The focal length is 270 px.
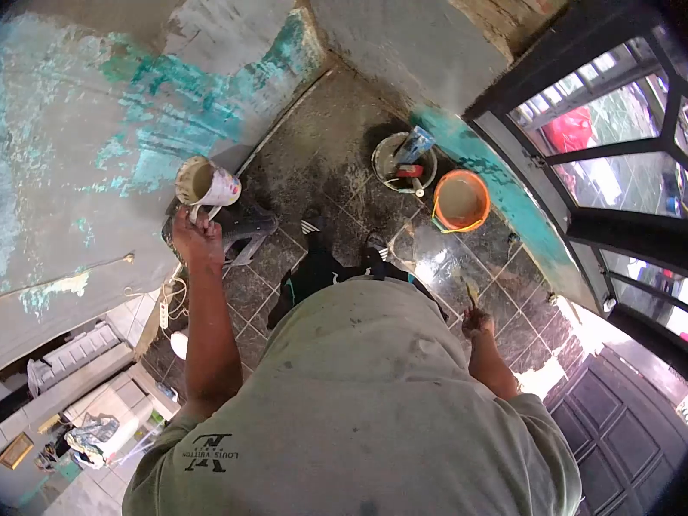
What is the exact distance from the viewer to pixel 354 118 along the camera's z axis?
4.170 feet

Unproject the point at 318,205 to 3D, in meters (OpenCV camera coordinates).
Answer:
(-0.132, -0.277, 1.390)

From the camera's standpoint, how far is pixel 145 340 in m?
1.737

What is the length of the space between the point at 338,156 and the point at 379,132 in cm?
25.5

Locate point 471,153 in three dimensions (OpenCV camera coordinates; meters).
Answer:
(0.567, -0.457, 1.004)

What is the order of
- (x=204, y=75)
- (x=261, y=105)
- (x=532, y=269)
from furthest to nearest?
(x=532, y=269)
(x=261, y=105)
(x=204, y=75)

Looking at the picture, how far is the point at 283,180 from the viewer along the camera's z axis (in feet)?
4.535

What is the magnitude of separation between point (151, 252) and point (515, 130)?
1.780m

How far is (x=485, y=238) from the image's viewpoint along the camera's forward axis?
1.347m

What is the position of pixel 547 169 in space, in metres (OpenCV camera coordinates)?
(0.805, -0.345, 0.771)

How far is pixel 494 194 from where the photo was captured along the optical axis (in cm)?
116.2

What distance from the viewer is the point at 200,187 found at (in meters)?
0.450

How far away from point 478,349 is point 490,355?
60mm

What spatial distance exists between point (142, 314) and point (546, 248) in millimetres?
2789

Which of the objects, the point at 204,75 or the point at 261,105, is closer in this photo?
the point at 204,75

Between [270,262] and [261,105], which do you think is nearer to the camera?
[261,105]

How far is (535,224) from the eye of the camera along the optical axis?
101.8 cm

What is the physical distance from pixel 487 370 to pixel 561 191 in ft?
2.756

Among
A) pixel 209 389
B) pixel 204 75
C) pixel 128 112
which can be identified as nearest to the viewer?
pixel 209 389

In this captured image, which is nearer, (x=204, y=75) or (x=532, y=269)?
(x=204, y=75)

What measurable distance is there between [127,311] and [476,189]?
8.576 feet

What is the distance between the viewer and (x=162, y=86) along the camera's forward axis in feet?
1.706

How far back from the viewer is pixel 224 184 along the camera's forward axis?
0.432 meters
